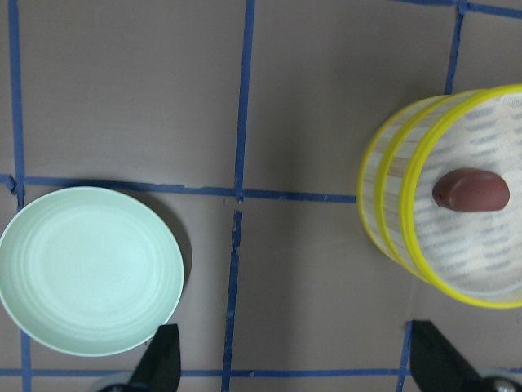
<question>How much left-right adjustment before the fingers are lined up with the plate at (91, 261)?</question>
<answer>214 millimetres to the left</answer>
<question>how far forward must the claw go to be level with the plate at (91, 261)</question>
<answer>274 millimetres</answer>
